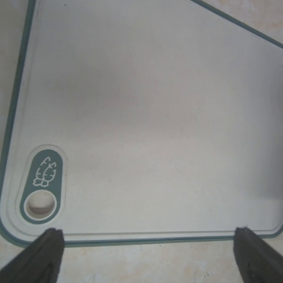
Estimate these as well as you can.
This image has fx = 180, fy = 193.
Counting only the direction the gripper points, the board at (158, 113) is ahead of the jaw tips by 13.5 centimetres.
The TCP must translate sideways to align with the board at (158, 113), by 2.2 centimetres to the right.
In the eye-in-hand camera, the up/down gap between the gripper's aim and the board at (158, 113) is 0.2 centimetres up.
